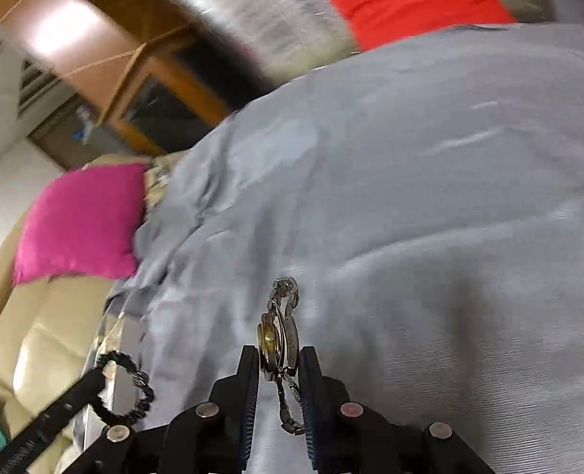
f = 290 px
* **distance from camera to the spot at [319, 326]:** 9 inches.
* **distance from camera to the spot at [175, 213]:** 24 inches.
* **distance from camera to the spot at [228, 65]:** 35 inches.
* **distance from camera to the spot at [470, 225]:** 7 inches.
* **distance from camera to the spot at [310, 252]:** 12 inches.
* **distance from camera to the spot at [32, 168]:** 112 inches.
